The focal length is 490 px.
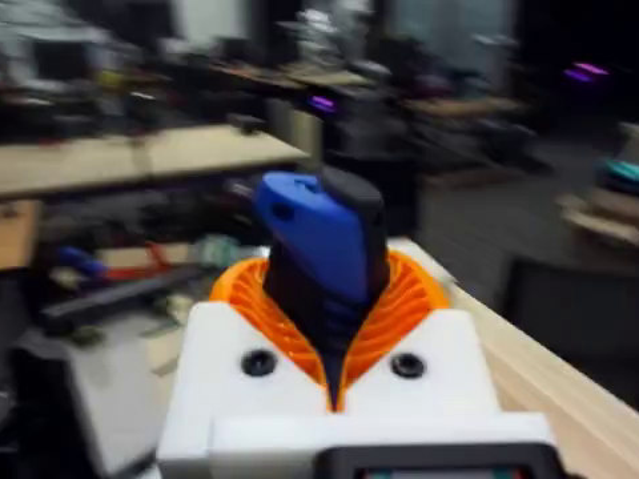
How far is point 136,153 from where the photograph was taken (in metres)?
2.218

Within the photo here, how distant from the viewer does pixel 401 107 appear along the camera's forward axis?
3.995 m

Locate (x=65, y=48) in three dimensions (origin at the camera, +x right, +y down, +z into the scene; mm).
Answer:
(-1921, -1450, 3667)

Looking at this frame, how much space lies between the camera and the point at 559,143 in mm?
4779

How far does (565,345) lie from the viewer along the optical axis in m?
1.235

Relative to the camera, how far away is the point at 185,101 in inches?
191.59

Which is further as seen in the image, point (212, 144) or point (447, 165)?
point (447, 165)

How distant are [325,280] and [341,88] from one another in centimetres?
397.5

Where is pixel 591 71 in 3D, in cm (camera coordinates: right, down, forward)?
(241.2, -149.5, 427.6)

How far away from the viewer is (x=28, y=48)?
3728mm

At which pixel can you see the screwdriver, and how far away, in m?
[316,246], 0.153 m

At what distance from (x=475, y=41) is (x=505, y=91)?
1.662ft

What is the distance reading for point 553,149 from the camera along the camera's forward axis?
4809 millimetres

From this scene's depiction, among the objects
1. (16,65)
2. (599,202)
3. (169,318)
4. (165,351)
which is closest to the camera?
(165,351)

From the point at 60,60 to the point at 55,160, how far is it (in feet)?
6.820

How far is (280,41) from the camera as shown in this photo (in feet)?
16.990

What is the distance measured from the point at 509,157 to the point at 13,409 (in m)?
4.539

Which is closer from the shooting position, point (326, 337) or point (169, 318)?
point (326, 337)
